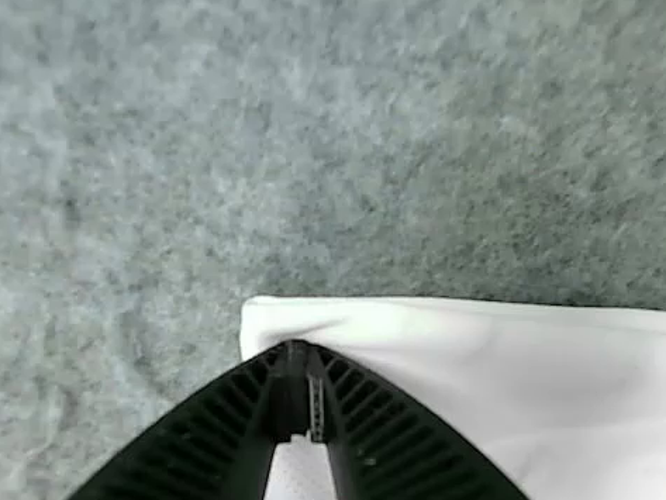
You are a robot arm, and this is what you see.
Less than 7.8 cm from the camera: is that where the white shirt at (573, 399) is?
No
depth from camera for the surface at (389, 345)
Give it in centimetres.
11.8 cm
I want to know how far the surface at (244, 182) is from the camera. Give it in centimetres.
10.7 cm
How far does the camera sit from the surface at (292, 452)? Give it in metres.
0.122 m
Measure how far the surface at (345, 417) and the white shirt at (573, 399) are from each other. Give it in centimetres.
5.0 cm
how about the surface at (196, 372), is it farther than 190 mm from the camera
No
